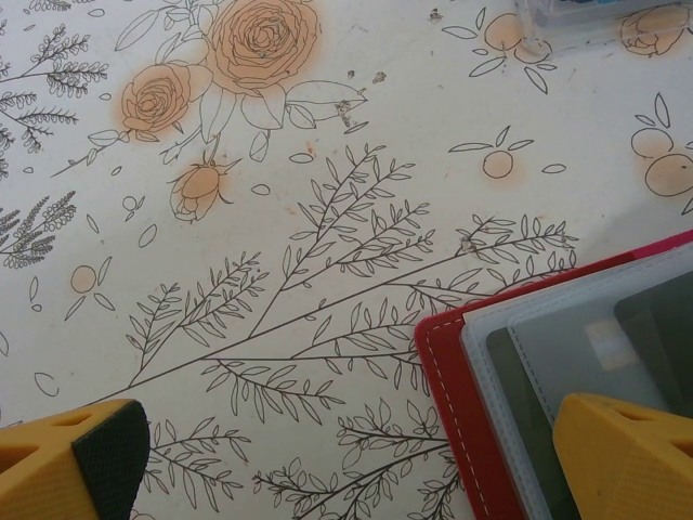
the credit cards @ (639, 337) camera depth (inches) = 3.8
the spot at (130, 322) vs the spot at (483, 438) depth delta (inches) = 1.1
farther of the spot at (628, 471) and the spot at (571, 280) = spot at (571, 280)
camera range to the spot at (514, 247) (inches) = 4.5
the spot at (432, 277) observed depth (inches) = 4.6
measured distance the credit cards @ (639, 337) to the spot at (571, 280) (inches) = 0.8
